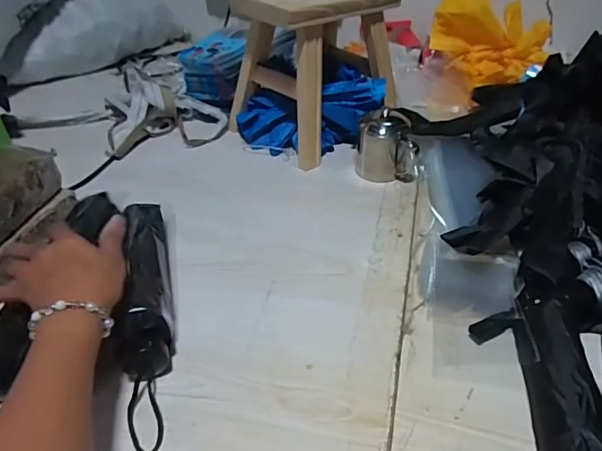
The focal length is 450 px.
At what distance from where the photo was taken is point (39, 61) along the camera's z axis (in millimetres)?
937

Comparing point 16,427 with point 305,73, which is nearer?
point 16,427

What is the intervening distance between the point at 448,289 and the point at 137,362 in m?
0.342

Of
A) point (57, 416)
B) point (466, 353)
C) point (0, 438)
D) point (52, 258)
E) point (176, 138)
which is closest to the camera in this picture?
point (0, 438)

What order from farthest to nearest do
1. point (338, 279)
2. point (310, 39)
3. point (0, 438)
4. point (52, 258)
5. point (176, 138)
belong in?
point (176, 138) > point (310, 39) > point (338, 279) > point (52, 258) > point (0, 438)

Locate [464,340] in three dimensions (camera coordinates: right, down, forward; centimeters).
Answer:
(17.3, 12.2, 45.7)

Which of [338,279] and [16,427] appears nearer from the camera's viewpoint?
[16,427]

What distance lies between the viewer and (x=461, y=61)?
93.1cm

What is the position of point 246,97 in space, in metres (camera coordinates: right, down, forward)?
(-0.093, -0.221, 0.801)

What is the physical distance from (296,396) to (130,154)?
0.525 meters

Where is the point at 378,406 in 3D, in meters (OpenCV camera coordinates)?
(0.072, 0.167, 0.400)

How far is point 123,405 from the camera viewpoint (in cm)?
40.3

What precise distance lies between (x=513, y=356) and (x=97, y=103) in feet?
2.833

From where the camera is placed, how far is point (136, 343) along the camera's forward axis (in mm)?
419

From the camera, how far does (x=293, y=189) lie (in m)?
0.691

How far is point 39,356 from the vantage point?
1.074 ft

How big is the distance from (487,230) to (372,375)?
0.783 ft

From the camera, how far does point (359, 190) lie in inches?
27.15

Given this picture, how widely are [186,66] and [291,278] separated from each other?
476 mm

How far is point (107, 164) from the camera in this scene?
0.731 m

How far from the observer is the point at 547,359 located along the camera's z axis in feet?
1.280

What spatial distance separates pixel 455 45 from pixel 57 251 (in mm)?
842

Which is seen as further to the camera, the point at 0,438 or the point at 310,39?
the point at 310,39
